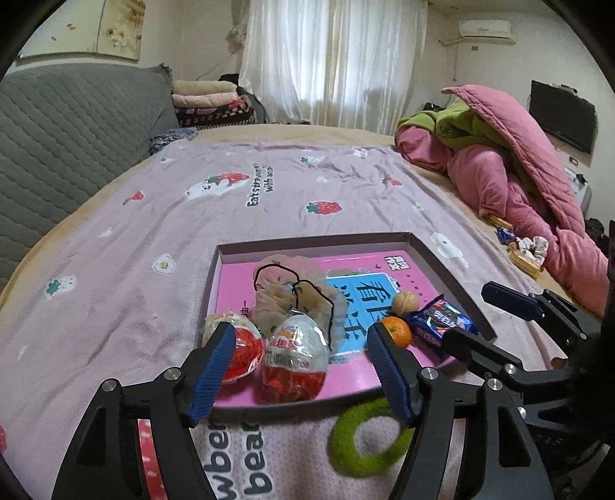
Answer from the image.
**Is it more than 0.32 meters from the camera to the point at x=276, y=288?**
No

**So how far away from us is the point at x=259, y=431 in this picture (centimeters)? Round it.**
Roughly 16 centimeters

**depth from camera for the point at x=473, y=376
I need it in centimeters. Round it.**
Roughly 19 centimeters

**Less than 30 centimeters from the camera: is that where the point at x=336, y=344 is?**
Yes

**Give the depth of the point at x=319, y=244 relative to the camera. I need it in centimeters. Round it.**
Roughly 34 centimeters

